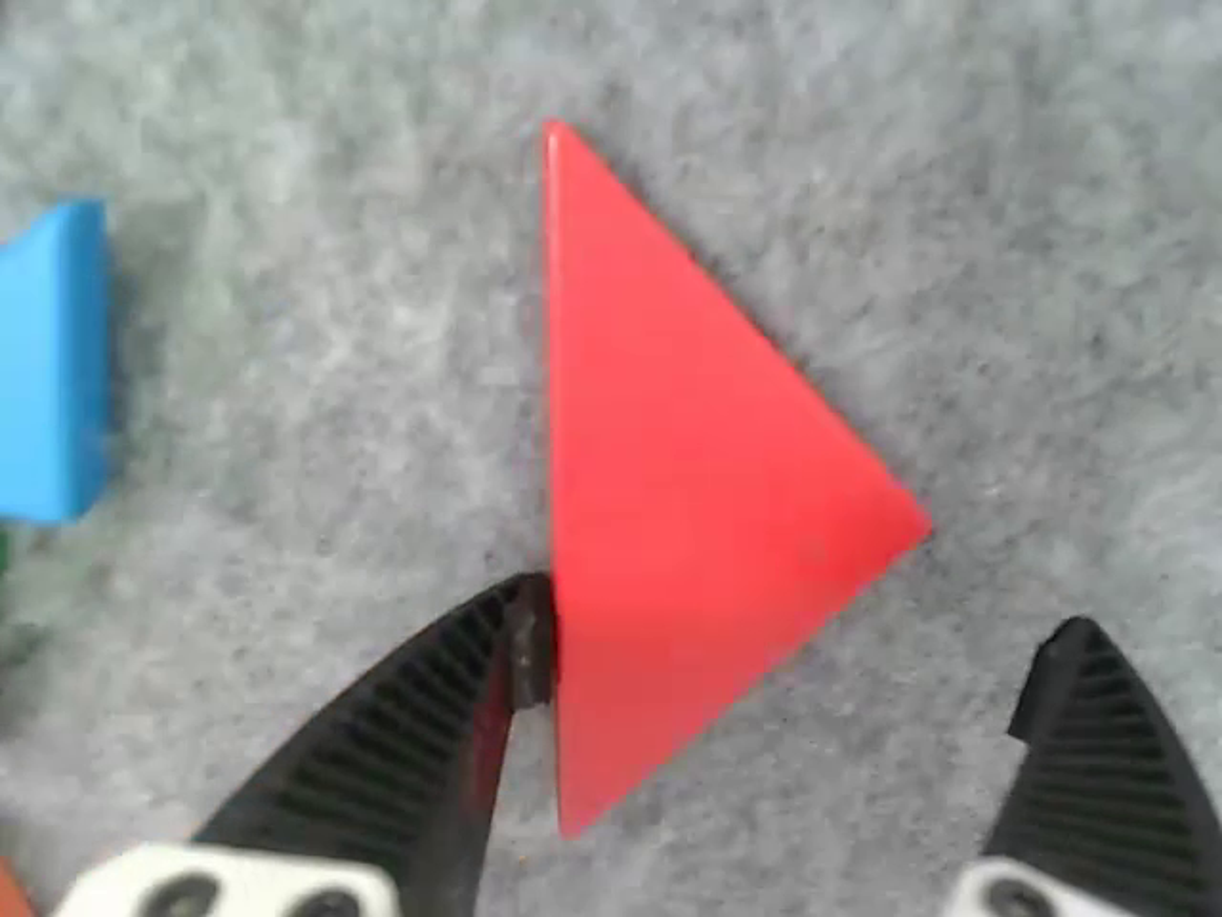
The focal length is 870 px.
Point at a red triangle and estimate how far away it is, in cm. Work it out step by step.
Location: (722, 514)
Edges: (552, 479), (886, 472)
Size in the image = √((886 − 552)² + (479 − 472)²) = 334 px
Real size ≈ 4.2 cm
Depth = focal length × real size ÷ size in the image = 870 × 4.2 ÷ 334 = 10.9 cm
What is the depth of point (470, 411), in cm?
10.4
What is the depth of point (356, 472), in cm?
10.5
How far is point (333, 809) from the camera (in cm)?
8.2
